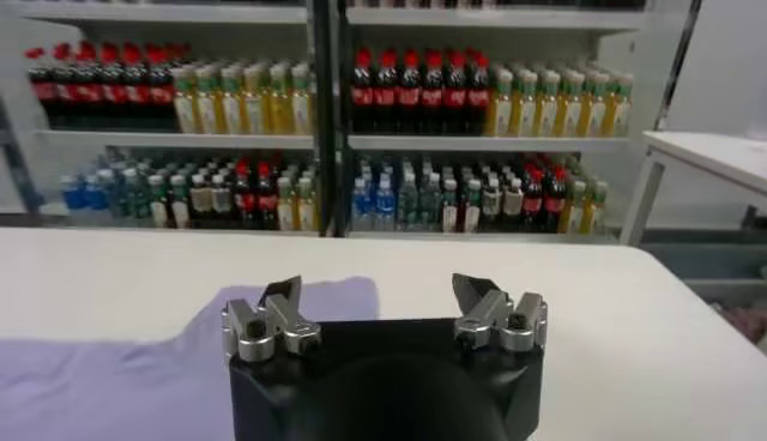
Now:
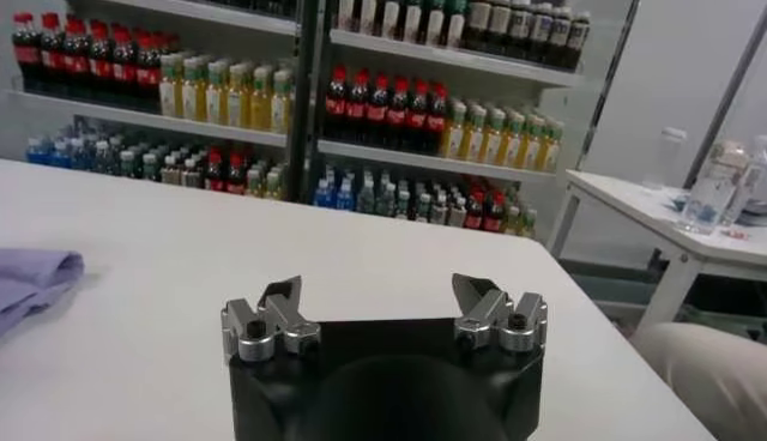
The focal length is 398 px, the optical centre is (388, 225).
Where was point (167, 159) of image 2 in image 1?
[195, 178]
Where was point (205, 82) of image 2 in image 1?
[221, 90]
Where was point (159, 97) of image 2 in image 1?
[177, 115]
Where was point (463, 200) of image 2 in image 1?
[518, 182]
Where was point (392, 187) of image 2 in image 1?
[436, 177]
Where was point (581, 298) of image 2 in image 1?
[747, 348]
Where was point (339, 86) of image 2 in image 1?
[364, 72]
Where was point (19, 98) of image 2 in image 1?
[46, 137]
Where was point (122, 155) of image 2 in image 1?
[151, 180]
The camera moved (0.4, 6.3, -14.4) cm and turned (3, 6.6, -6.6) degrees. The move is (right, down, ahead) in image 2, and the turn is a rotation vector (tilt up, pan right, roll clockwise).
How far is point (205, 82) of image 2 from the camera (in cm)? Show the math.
Match in image 1: (221, 90)
Lens distortion: small
With the camera's turn undone = (221, 90) rotated by (-3, -6.6, 6.6) degrees = (184, 85)
Shift in x = 184 - 205 = -21 px
Pixels from centre = 184 - 388 = -204 px
Depth = (focal length * move right - pixels from centre * move ahead) / shift = (398 * 0.4 - (-204) * (-14.4)) / (-21) = (159.2 - 2937.6) / (-21) = -2778.4 / (-21) = 132.3 cm
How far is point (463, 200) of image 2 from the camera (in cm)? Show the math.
Match in image 1: (518, 182)
Lens distortion: small
With the camera's turn undone = (518, 182) rotated by (-3, -6.6, 6.6) degrees = (471, 216)
Shift in y = 216 - 200 = 16 px
Pixels from centre = 216 - 225 = -9 px
Depth = (focal length * move down - pixels from centre * move ahead) / shift = (398 * 6.3 - (-9) * (-14.4)) / 16 = (2507.4 - 129.6) / 16 = 2377.8 / 16 = 148.6 cm
